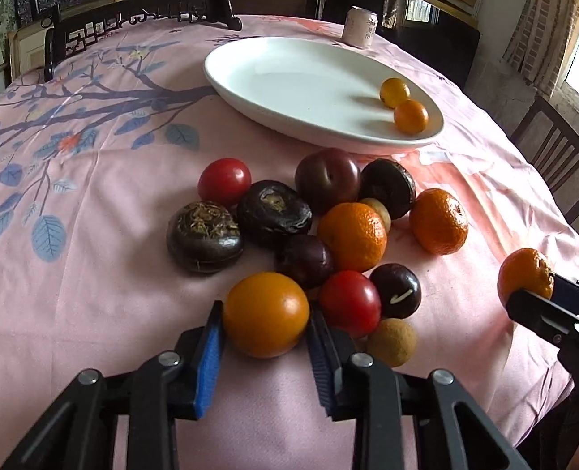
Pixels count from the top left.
[INFO] further back: the surface at (192, 331) or the surface at (41, 245): The surface at (41, 245).
[INFO] depth reading for the smooth orange fruit seen at (265, 314): 9.8 cm.
[INFO] the surface at (476, 346) or the surface at (238, 295) farther away: The surface at (476, 346).
[INFO] closest to lens, the surface at (231, 175) or the surface at (317, 57): The surface at (231, 175).
[INFO] the surface at (278, 104) z distance from camera: 23.8 cm.
[INFO] the smooth orange fruit seen at (265, 314)–the surface at (231, 175) distance: 8.6 cm.
